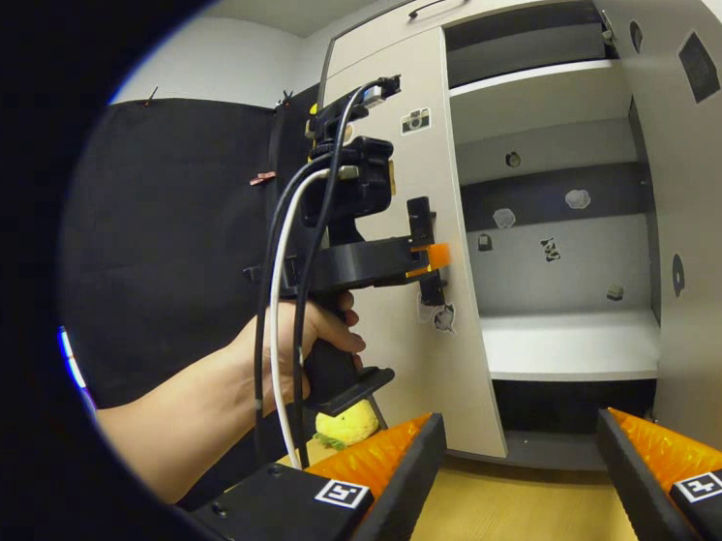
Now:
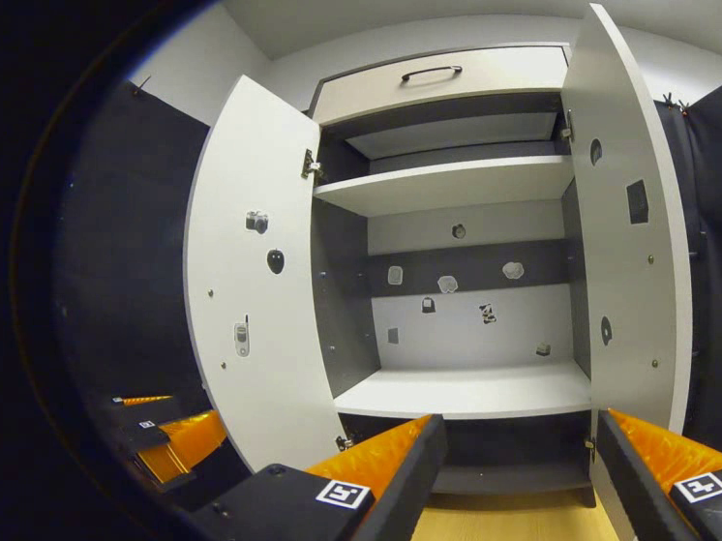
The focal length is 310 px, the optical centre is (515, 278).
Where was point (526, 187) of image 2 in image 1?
[581, 103]
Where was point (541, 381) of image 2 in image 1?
[608, 335]
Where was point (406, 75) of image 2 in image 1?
[413, 12]
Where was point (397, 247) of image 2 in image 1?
hidden
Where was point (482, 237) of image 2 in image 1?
[539, 164]
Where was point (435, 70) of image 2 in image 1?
[442, 1]
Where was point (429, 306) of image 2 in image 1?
[485, 243]
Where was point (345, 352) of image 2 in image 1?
hidden
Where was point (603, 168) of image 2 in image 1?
[647, 48]
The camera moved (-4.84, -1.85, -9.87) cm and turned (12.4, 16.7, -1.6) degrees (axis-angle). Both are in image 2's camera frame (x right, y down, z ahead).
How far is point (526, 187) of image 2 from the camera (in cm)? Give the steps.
In image 1: (581, 103)
Lens distortion: too large to triangulate
Estimated depth ≈ 62.8 cm
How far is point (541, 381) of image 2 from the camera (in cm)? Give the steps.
In image 1: (608, 335)
Lens distortion: too large to triangulate
Estimated depth ≈ 60.2 cm
